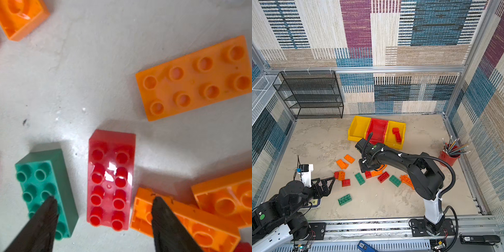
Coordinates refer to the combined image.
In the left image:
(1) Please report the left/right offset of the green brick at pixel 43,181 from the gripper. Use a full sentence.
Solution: The TCP must translate sideways to align with the green brick at pixel 43,181, by 1.8 in left.
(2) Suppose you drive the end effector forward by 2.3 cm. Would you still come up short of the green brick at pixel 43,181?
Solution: yes
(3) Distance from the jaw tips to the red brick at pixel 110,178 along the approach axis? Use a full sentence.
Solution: The fingertips would come level with the red brick at pixel 110,178 after a forward move of 1.2 in.
